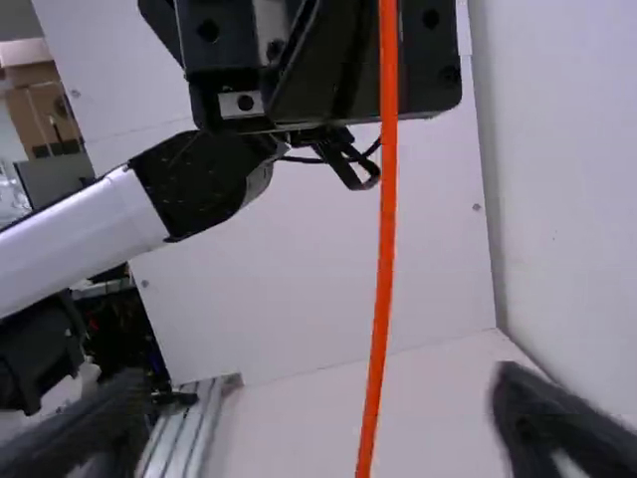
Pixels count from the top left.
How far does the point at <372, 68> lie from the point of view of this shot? Roughly 11.0 centimetres.
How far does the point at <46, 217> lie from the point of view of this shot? Roughly 25.7 centimetres.
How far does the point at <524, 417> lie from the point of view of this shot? Roughly 8.1 centimetres.
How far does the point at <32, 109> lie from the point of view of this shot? Roughly 221.0 centimetres.
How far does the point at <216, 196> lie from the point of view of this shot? Roughly 23.1 centimetres.
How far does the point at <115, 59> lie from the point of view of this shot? Roughly 70.1 centimetres.
